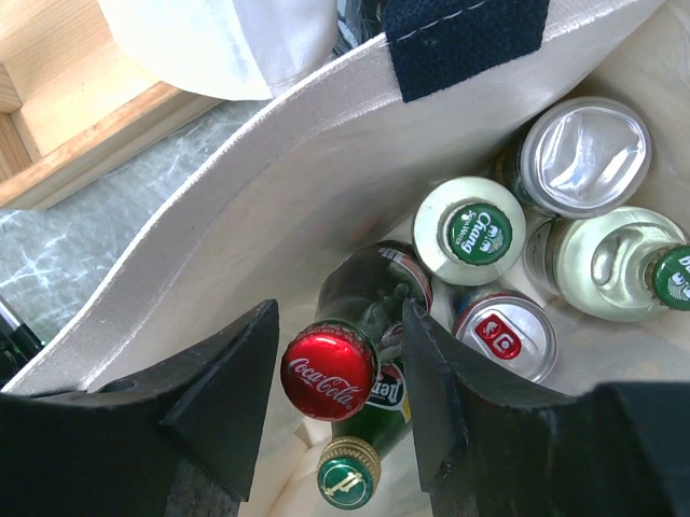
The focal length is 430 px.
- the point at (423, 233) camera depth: 0.236 m
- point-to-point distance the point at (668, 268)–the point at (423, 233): 0.113 m
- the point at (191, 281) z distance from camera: 0.151 m
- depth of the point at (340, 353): 0.117 m
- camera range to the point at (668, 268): 0.170 m
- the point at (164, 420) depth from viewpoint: 0.063 m
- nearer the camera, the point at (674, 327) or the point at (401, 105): The point at (401, 105)
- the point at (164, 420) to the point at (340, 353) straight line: 0.059 m
